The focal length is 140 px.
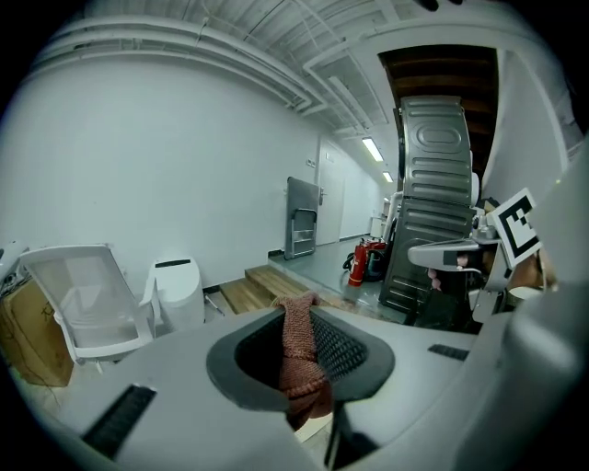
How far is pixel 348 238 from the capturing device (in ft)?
12.14

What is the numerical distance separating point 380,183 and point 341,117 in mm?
4409

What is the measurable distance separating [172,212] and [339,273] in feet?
6.04

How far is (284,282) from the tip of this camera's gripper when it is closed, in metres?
1.46

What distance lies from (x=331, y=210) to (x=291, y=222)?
4.509ft

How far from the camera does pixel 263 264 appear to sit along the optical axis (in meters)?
1.88

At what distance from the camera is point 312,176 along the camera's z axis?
226.6 cm

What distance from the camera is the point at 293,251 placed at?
189.7 cm

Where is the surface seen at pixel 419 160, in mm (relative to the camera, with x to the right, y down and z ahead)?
(827, -520, 698)

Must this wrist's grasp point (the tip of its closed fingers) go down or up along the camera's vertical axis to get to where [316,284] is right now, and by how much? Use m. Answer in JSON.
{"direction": "down", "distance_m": 0.424}

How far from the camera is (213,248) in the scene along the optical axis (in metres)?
1.35

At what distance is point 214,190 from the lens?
1.25 meters

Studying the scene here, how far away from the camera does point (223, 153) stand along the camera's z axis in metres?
1.22

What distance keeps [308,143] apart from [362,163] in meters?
2.41

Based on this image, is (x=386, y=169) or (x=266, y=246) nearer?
(x=266, y=246)

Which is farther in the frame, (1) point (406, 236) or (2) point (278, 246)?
(2) point (278, 246)

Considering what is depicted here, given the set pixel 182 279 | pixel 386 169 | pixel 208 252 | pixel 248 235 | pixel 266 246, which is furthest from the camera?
pixel 386 169

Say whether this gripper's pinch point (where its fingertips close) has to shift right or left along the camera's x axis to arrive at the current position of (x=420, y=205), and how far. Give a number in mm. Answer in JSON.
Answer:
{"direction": "right", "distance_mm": 819}

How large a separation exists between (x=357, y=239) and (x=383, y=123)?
114.22 inches

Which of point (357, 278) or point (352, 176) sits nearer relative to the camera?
point (357, 278)

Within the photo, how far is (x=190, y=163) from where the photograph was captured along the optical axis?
1023mm

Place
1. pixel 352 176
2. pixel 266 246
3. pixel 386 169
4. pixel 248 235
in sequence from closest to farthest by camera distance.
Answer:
pixel 248 235 → pixel 266 246 → pixel 352 176 → pixel 386 169

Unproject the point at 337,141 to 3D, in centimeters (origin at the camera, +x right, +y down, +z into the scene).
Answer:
(85.0, -205.0, 258.7)

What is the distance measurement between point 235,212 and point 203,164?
1.966ft

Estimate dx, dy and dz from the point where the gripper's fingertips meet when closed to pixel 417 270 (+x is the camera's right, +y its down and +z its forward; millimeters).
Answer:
(841, 190, 686)

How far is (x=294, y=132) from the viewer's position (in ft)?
5.93

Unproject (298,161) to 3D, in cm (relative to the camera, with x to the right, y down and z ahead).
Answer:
(1.6, -115.3, 197.9)
